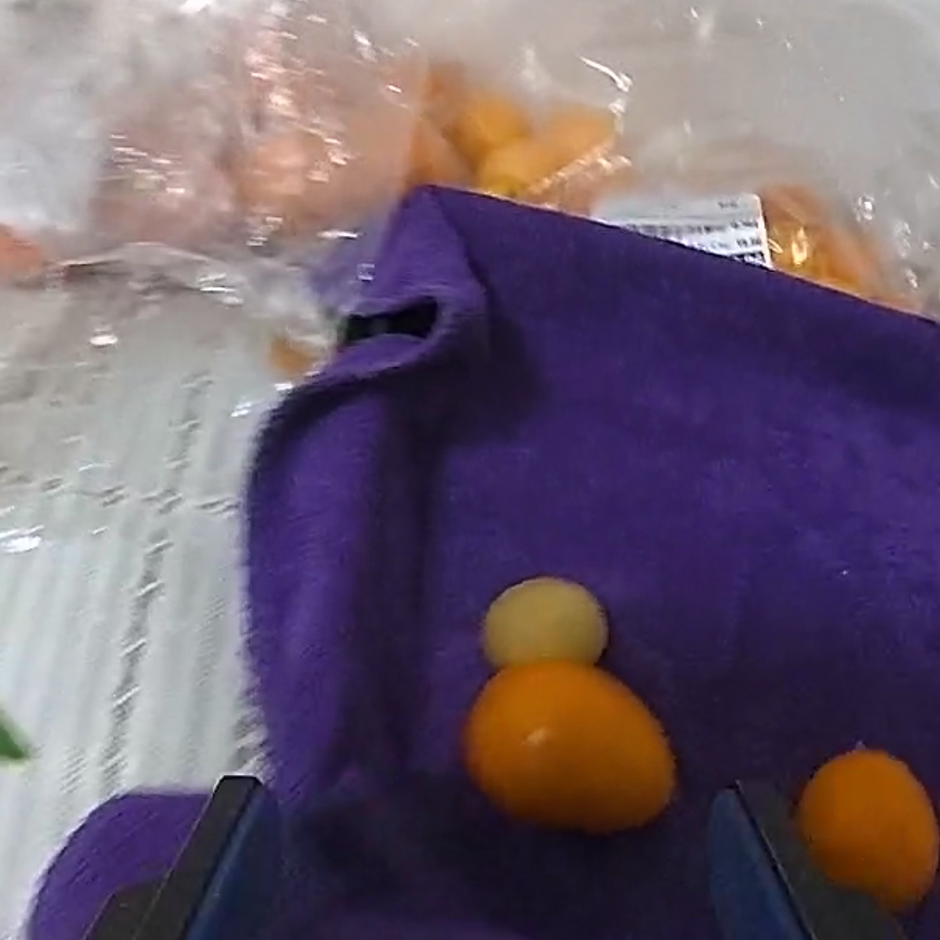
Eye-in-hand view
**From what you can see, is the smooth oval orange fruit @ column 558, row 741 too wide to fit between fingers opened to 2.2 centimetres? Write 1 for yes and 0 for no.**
1

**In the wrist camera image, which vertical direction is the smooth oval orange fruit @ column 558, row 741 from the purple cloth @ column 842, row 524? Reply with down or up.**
down

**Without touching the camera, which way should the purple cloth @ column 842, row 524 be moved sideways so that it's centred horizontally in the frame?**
left

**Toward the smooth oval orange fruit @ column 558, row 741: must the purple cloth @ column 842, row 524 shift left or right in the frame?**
left

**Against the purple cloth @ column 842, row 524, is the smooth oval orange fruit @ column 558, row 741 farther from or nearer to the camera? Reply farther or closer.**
closer

